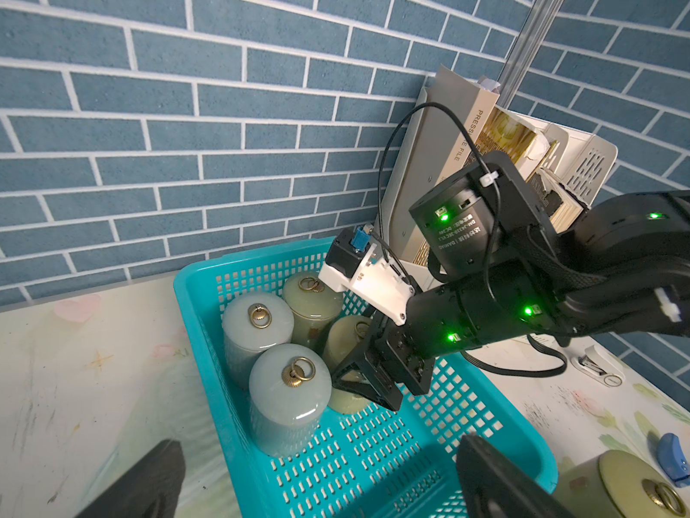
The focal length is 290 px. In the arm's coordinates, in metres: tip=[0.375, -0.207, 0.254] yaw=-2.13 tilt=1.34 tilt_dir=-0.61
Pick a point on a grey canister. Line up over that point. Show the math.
Grey canister: pixel (290, 383)
Going straight down, the gripper lands: below the picture
Error right in the picture ≈ 0.002 m
Error up in the picture ≈ 0.105 m
Picture right, in the arm's axes = (cos(yaw), sin(yaw)) = (cos(-2.13), sin(-2.13)) = (-0.531, -0.848)
Picture up, in the arm's axes = (-sin(yaw), cos(yaw)) = (0.848, -0.531)
Move = error right · picture right + error up · picture up = 0.002 · (-0.531, -0.848) + 0.105 · (0.848, -0.531) = (0.088, -0.057) m
New position = tip + move = (0.375, -0.207) + (0.088, -0.057) = (0.463, -0.264) m
Distance to move = √(0.088² + (-0.057)²) = 0.105 m
Lined up before moving (within 0.02 m)? 0.105 ≥ 0.02, so no
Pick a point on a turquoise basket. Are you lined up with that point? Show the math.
Turquoise basket: pixel (376, 466)
Going straight down, the gripper lands: below the picture
Error right in the picture ≈ 0.114 m
Error up in the picture ≈ 0.077 m
Picture right, in the arm's axes = (cos(yaw), sin(yaw)) = (cos(-2.13), sin(-2.13)) = (-0.531, -0.848)
Picture up, in the arm's axes = (-sin(yaw), cos(yaw)) = (0.848, -0.531)
Move = error right · picture right + error up · picture up = 0.114 · (-0.531, -0.848) + 0.077 · (0.848, -0.531) = (0.005, -0.138) m
New position = tip + move = (0.375, -0.207) + (0.005, -0.138) = (0.380, -0.345) m
Distance to move = √(0.005² + (-0.138)²) = 0.138 m
Lined up (within 0.02 m)? 0.138 ≥ 0.02, so no
